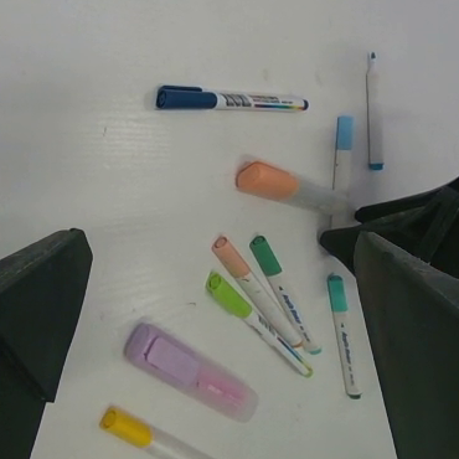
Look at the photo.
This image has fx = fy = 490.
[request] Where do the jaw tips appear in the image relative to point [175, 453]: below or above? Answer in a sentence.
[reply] The jaw tips appear above point [175, 453] in the image.
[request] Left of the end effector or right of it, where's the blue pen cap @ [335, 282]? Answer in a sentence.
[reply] That's right.
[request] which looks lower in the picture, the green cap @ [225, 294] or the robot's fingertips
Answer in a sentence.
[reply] In the picture, the green cap @ [225, 294] appears lower than the robot's fingertips.
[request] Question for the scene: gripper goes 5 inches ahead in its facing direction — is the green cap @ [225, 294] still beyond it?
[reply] no
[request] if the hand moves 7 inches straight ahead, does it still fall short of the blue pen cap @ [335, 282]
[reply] no
